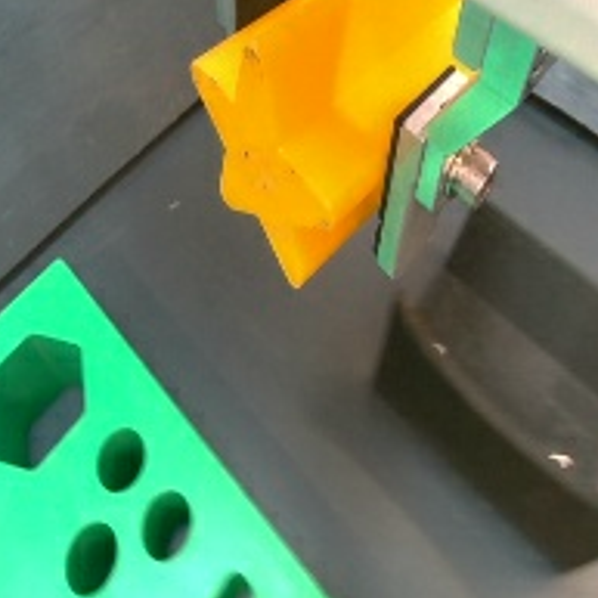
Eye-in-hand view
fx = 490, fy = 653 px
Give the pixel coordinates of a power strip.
no power strip visible

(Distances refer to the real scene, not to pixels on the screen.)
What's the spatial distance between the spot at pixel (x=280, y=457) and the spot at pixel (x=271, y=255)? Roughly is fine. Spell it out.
four inches

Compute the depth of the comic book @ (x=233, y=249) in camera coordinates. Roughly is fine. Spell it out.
not found

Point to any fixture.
(x=534, y=410)

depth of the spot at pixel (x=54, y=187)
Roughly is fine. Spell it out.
thirteen inches

